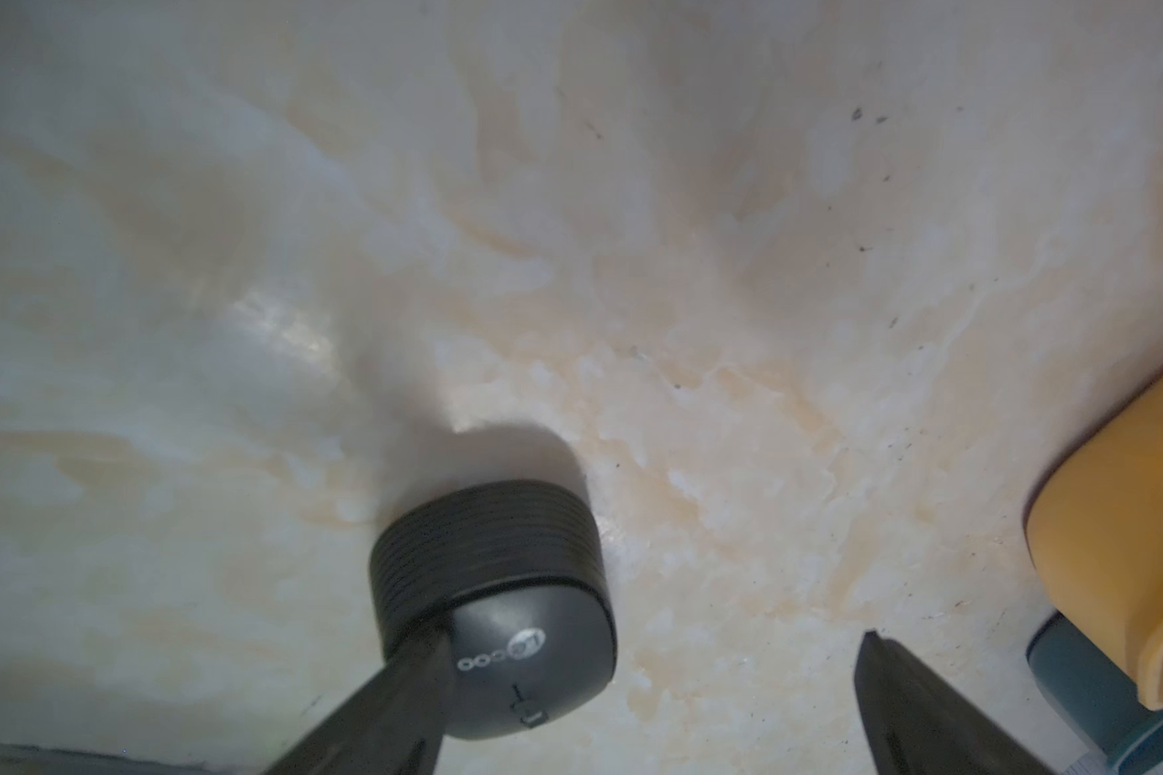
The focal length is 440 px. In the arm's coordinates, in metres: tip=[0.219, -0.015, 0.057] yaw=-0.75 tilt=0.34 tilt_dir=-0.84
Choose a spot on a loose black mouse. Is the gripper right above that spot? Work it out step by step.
Loose black mouse: at (513, 600)
Going straight down, the gripper lands at: (600, 538)
Gap right in the picture ≈ -0.024 m
Gap up in the picture ≈ 0.002 m
Picture right, in the arm's axes = (cos(yaw), sin(yaw)) = (cos(-0.75), sin(-0.75)) = (0.732, -0.682)
Picture up, in the arm's axes = (-sin(yaw), cos(yaw)) = (0.682, 0.732)
Move = gap right · picture right + gap up · picture up = -0.024 · (0.732, -0.682) + 0.002 · (0.682, 0.732) = (-0.016, 0.018) m
Target = tip + move = (0.219, -0.015) + (-0.016, 0.018) = (0.203, 0.003) m
Length of the move = √((-0.016)² + 0.018²) = 0.024 m
Lined up (within 0.02 m)? 0.024 ≥ 0.02, so no
